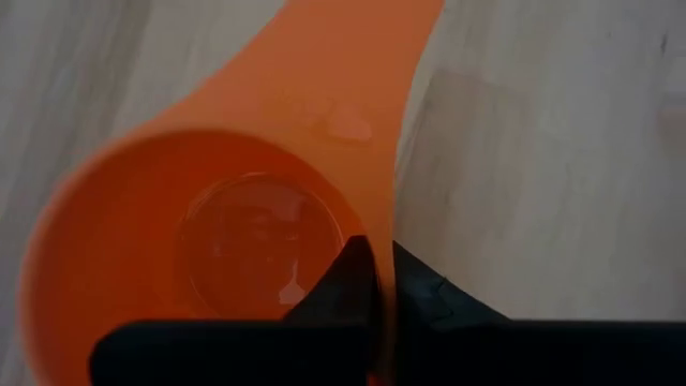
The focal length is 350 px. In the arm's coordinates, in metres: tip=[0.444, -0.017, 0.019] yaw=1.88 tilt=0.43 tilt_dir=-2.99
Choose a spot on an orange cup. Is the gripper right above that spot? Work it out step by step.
Orange cup: pixel (196, 226)
Spot straight below the gripper: (368, 251)
Gap right in the picture ~ -0.064 m
Gap up in the picture ~ 0.010 m
Picture right, in the arm's axes = (cos(yaw), sin(yaw)) = (cos(1.88), sin(1.88)) = (-0.304, 0.953)
Picture up, in the arm's axes = (-sin(yaw), cos(yaw)) = (-0.953, -0.304)
Move = gap right * picture right + gap up * picture up = -0.064 * (-0.304, 0.953) + 0.010 * (-0.953, -0.304) = (0.010, -0.064) m
Target = tip + move = (0.444, -0.017) + (0.010, -0.064) = (0.454, -0.081) m
Length of the move = sqrt(0.010**2 + (-0.064)**2) = 0.065 m
Lined up (within 0.02 m)? 0.065 >= 0.02, so no
